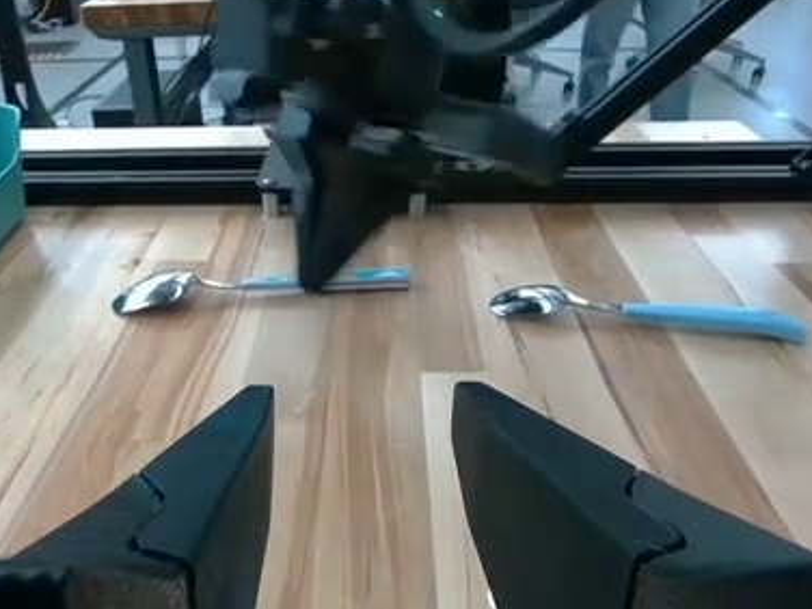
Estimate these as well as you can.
**In the camera's view, would moving the gripper a little to the right bring it sideways nearer to the light blue-green handle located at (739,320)?**
Yes

**With x increasing rightward, is the step dx from the image centre to the light blue-green handle positive?**
Yes

